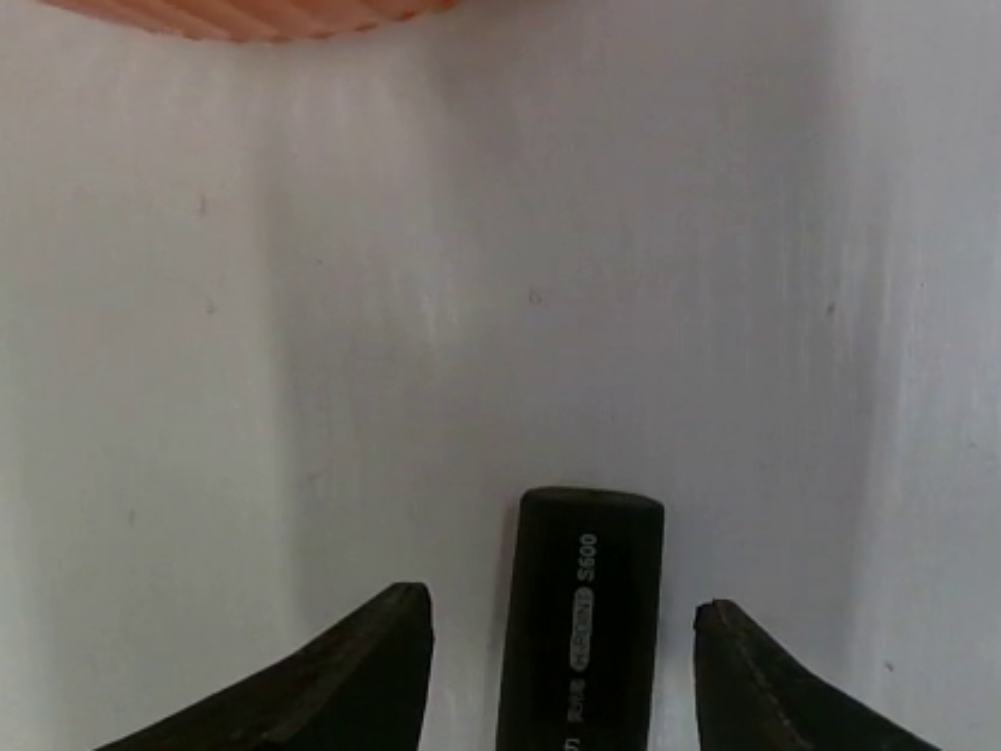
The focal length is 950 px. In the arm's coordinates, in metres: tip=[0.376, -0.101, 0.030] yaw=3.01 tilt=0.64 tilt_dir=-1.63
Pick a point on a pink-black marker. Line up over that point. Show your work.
Pink-black marker: pixel (578, 670)
Going straight down, the gripper lands at: (562, 600)
Offset right in the image: about 0.003 m
Offset up in the image: about -0.012 m
Image right, in the arm's axes = (cos(yaw), sin(yaw)) = (cos(3.01), sin(3.01)) = (-0.991, 0.131)
Image up, in the arm's axes = (-sin(yaw), cos(yaw)) = (-0.131, -0.991)
Move = offset right * image right + offset up * image up = 0.003 * (-0.991, 0.131) + (-0.012) * (-0.131, -0.991) = (-0.001, 0.012) m
New position = tip + move = (0.376, -0.101) + (-0.001, 0.012) = (0.375, -0.089) m
Distance to move = sqrt((-0.001)^2 + 0.012^2) = 0.012 m
Already lined up (within 0.02 m)? 0.012 < 0.02, so yes
